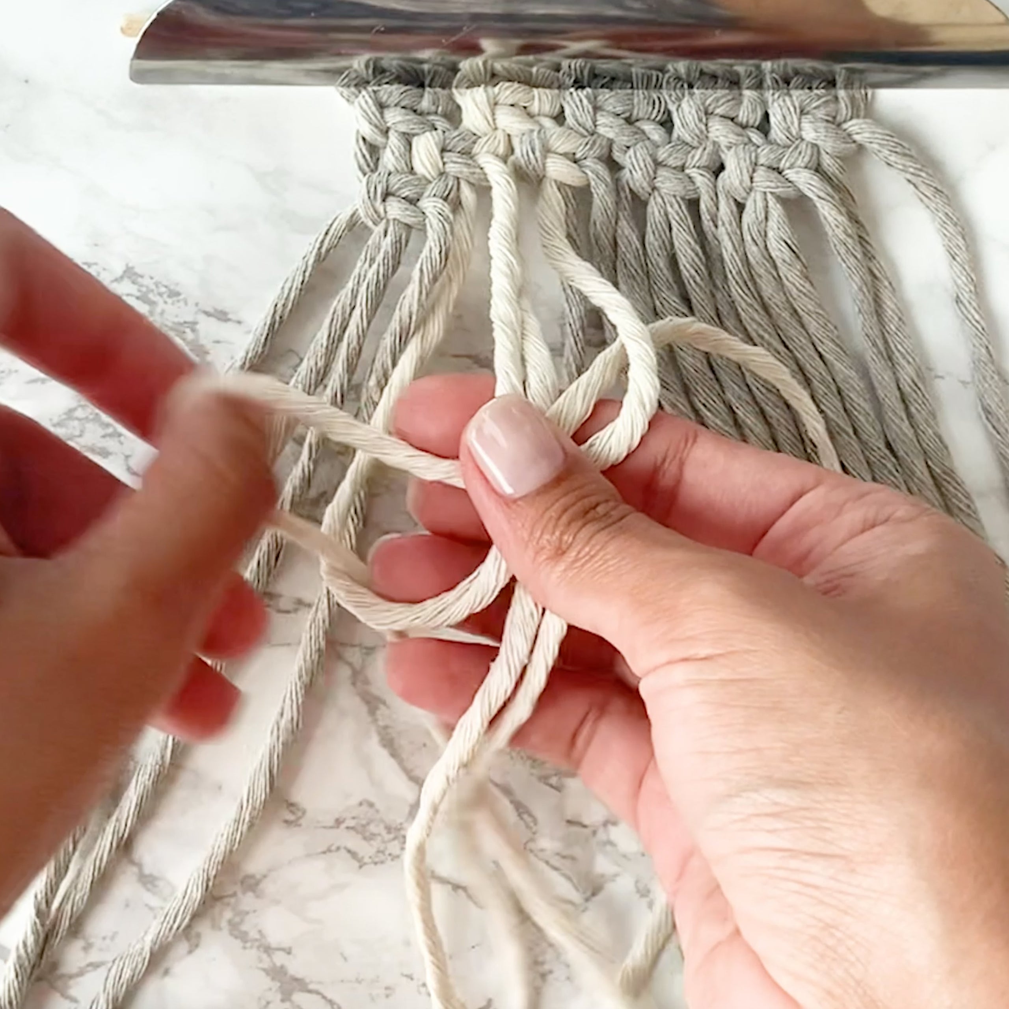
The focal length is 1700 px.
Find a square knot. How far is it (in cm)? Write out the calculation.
Pixel: (393, 199)
Edge pixels: (361, 196), (419, 201)
Span in the image = √((419 - 361)² + (201 - 196)²) = 58 px
Real span ≈ 1.1 cm
Depth = focal length × real span / span in the image = 1700 × 1.1 / 58 = 32.2 cm
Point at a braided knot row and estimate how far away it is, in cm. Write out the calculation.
Pixel: (594, 126)
Edge pixels: (360, 130), (857, 122)
Span in the image = √((857 - 360)² + (130 - 122)²) = 497 px
Real span ≈ 9.7 cm
Depth = focal length × real span / span in the image = 1700 × 9.7 / 497 = 33.2 cm
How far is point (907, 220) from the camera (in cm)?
34.4
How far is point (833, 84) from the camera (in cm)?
34.4
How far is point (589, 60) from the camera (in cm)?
34.1
